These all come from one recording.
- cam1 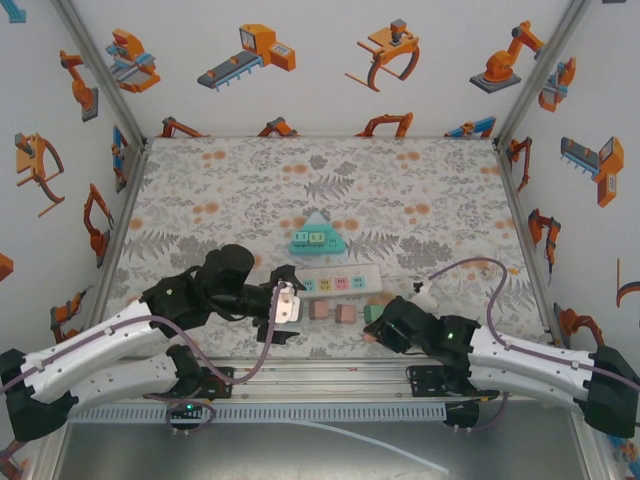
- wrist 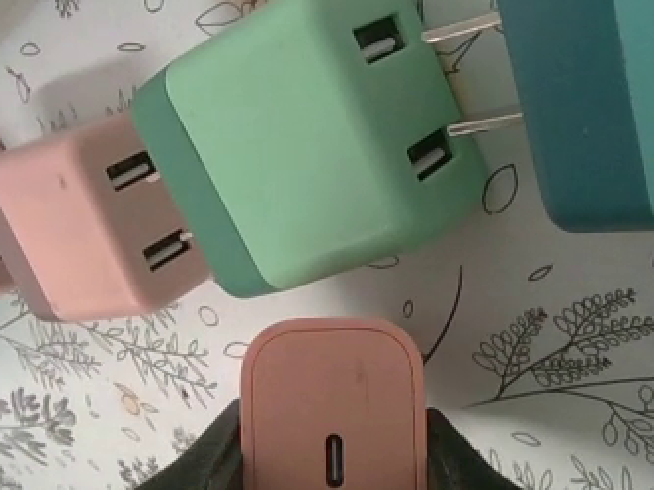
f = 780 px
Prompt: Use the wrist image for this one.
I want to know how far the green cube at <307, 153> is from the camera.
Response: 11.1 cm.

